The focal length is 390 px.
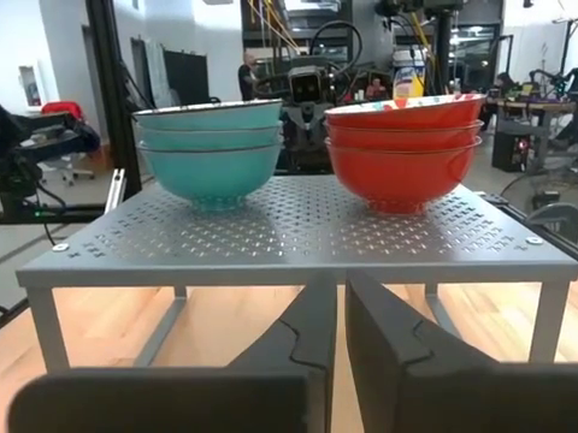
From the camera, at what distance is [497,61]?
501.9cm

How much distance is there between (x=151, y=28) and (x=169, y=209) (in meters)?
5.500

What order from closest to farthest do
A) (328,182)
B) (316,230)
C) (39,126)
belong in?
(316,230), (328,182), (39,126)

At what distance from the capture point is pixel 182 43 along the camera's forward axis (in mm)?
5101

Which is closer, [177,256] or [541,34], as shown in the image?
[177,256]

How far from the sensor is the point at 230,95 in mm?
5295

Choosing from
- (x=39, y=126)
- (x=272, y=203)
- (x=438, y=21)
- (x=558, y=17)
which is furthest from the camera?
(x=558, y=17)

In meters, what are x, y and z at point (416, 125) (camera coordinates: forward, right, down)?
(0.238, 0.079, -0.056)

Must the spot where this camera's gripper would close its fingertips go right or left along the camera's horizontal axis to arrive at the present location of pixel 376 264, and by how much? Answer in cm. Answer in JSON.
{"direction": "right", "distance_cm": 3.5}

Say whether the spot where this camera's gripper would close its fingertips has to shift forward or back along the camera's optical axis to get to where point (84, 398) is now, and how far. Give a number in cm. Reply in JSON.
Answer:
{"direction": "back", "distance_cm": 7.3}

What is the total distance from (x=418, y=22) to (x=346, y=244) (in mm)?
1241

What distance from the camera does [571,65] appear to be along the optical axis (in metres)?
4.582

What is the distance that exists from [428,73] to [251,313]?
1168 millimetres

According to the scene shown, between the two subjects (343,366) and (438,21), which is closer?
(343,366)

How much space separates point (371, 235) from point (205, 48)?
546.0 centimetres

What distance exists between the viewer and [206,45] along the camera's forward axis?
5.116 m

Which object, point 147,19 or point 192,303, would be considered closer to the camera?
point 192,303

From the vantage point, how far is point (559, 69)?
4.784 m

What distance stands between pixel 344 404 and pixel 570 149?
556.2 cm

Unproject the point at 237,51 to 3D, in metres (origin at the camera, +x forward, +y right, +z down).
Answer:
(5.144, -0.668, -2.172)

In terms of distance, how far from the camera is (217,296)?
1.627 ft

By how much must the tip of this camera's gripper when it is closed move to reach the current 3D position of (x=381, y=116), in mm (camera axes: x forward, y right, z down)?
(135, 44, -82)

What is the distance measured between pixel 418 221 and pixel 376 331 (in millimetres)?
225

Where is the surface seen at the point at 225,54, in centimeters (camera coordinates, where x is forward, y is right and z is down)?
(515.4, -82.7, -212.6)

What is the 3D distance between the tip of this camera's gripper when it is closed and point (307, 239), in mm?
148

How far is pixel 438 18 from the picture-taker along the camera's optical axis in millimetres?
1235

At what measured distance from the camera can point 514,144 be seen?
469.1 centimetres
